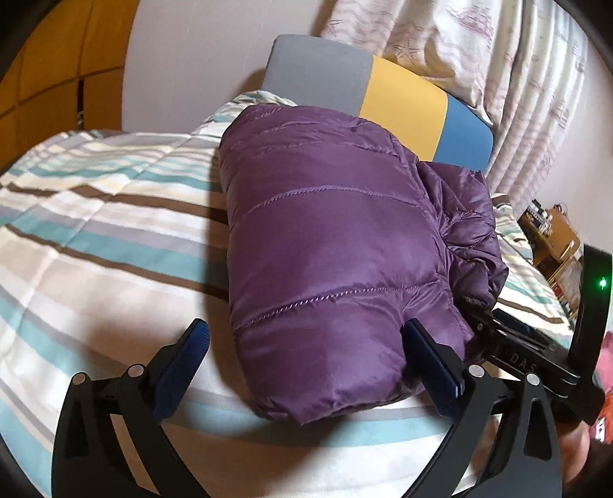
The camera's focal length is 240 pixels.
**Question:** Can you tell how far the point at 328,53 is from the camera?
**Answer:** 629 mm

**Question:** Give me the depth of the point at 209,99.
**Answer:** 949 mm

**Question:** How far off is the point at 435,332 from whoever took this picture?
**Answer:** 113 mm

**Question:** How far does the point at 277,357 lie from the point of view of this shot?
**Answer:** 83 mm

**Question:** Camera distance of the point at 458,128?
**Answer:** 787 mm

